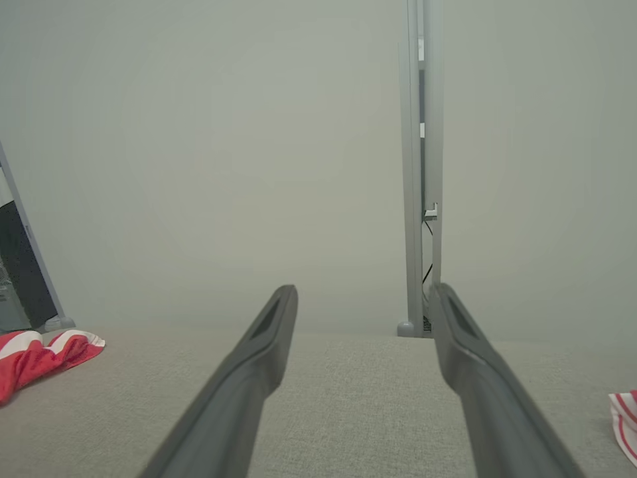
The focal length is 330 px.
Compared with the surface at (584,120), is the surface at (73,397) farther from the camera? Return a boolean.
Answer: false
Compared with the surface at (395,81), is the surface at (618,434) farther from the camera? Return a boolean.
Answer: false
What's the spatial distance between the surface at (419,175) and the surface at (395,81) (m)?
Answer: 0.167 metres
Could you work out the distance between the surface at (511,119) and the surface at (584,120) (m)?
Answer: 0.114 metres
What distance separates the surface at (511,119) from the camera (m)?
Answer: 0.538 metres
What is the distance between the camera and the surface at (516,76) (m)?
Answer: 0.522 metres
